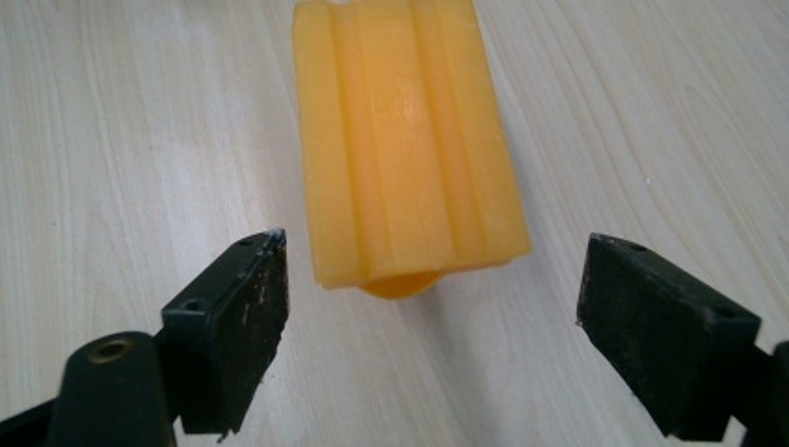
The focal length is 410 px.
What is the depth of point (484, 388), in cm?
20.2
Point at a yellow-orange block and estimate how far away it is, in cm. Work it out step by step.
Position in the image: (415, 211)
Opposite edges: (303, 154), (503, 132)
Apparent span = √((503 − 303)² + (154 − 132)²) = 201 px
Real span ≈ 7.0 cm
Depth = focal length × real span ÷ apparent span = 410 × 7.0 ÷ 201 = 14.3 cm
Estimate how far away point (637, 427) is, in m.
0.20
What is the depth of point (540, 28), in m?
0.25
